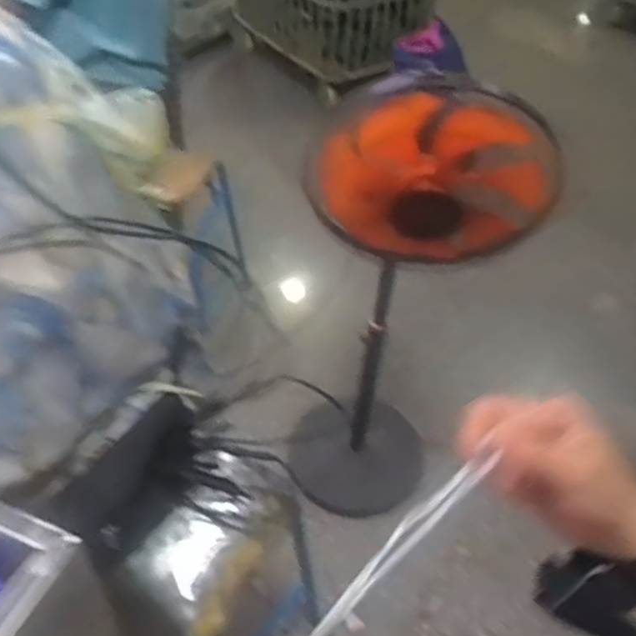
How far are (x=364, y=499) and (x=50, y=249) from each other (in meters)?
1.165

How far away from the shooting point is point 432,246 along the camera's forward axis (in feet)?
3.156

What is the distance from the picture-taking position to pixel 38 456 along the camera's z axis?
26.19 inches

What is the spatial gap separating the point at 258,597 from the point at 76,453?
0.809 meters

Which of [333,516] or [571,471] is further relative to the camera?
[333,516]

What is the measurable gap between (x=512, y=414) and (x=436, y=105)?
47.6 cm

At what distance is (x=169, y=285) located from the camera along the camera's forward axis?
76.3 centimetres

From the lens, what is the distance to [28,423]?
2.115ft

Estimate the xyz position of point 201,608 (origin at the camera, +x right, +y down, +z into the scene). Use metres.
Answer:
(-0.137, 0.341, 0.780)

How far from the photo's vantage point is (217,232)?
1869mm

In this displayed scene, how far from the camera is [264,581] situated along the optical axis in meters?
1.385

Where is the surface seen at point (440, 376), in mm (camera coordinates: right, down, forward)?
(338, 161, 1833)

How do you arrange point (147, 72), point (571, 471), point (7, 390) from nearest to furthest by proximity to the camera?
point (571, 471)
point (7, 390)
point (147, 72)

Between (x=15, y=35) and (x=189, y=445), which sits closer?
(x=15, y=35)

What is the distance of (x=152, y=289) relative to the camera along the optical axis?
732mm

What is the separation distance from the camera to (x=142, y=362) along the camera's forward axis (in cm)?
74.4

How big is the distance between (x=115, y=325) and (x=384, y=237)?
43.2cm

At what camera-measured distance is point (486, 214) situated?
941 mm

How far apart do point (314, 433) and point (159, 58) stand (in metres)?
0.916

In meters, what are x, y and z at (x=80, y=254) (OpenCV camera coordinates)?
(-0.226, -0.060, 0.636)

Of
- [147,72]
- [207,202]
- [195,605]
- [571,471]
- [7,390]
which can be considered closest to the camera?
[571,471]

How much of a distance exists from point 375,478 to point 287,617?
0.374 meters
